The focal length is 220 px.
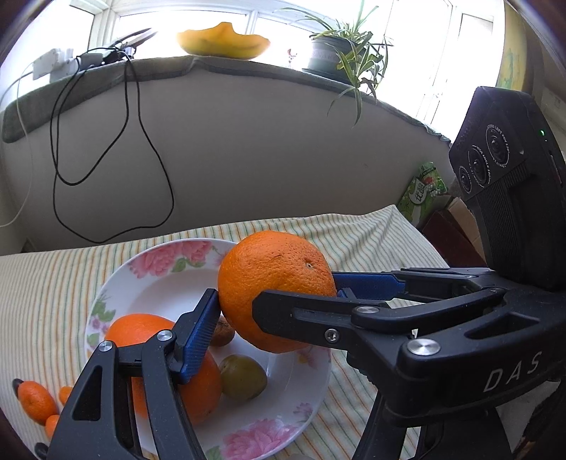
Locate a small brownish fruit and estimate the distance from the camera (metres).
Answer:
(223,331), 0.140 metres

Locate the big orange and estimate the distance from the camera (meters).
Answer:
[276, 283], 0.095 meters

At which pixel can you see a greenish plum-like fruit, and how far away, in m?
(244, 377), 0.110 m

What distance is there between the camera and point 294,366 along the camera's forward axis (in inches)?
5.27

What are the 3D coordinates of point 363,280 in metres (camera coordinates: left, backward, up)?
(-0.056, -0.133, -0.030)

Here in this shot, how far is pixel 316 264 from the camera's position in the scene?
0.111 m

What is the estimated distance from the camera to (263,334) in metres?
0.094

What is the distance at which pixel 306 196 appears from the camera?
0.539m

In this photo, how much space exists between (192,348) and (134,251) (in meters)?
0.171

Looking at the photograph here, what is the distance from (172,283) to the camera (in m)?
0.165

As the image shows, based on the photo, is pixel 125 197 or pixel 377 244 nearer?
pixel 377 244

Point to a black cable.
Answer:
(102, 157)

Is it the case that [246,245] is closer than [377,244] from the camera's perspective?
Yes

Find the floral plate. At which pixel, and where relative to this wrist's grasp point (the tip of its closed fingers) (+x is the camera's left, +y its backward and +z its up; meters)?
(156,280), offset (0.102, -0.028, -0.003)

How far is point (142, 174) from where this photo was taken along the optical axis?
0.332 metres

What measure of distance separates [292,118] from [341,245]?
0.270 meters

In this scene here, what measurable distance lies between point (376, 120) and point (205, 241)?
19.43 inches

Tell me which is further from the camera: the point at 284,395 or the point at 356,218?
the point at 356,218

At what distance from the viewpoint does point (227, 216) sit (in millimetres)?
487

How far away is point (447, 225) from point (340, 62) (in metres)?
0.619

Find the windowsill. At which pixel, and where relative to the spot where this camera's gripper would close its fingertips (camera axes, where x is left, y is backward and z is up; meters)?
(219, 67), offset (0.094, -0.131, 0.301)

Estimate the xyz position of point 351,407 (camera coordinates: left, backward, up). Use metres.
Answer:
(-0.059, -0.127, -0.139)

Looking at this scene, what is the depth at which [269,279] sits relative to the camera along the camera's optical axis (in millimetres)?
96
